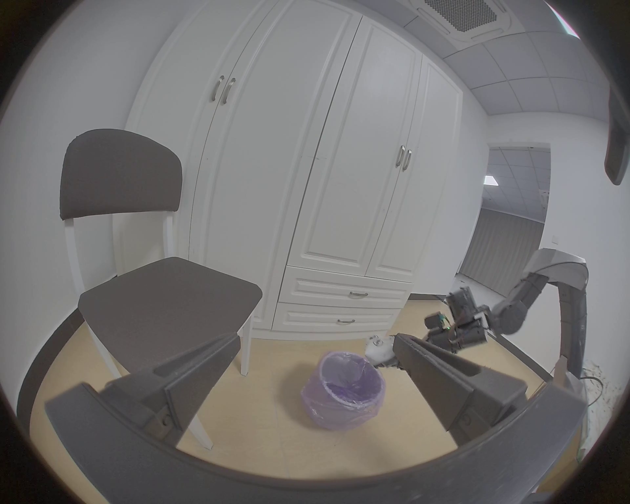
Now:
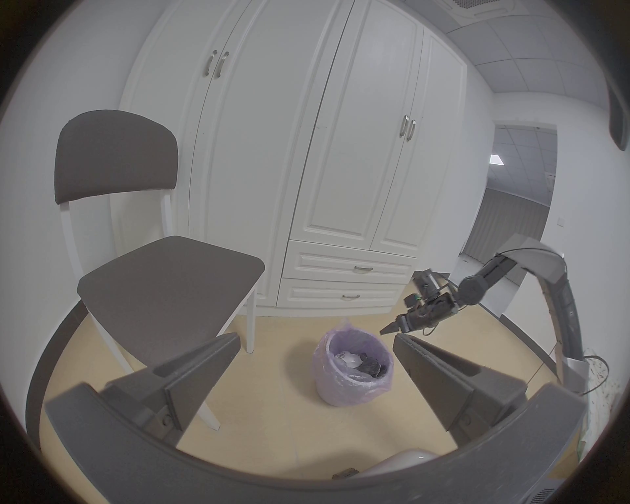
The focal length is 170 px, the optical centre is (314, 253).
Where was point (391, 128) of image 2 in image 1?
[387, 159]
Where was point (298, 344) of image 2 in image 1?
[292, 367]
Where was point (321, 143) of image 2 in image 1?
[320, 174]
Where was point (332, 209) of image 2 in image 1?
[329, 237]
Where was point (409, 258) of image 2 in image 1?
[403, 283]
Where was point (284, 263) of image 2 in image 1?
[281, 287]
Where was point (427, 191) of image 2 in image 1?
[421, 218]
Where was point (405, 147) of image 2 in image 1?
[400, 176]
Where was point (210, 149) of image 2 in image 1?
[213, 175]
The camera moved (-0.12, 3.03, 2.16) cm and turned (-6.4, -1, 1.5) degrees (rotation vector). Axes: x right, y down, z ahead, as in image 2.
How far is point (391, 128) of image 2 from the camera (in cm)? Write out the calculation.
Match in image 1: (387, 159)
Lens distortion: too large to triangulate
Depth by eye ≈ 58.5 cm
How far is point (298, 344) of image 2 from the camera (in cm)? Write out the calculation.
Match in image 1: (292, 367)
Lens distortion: too large to triangulate
Depth by eye ≈ 73.9 cm
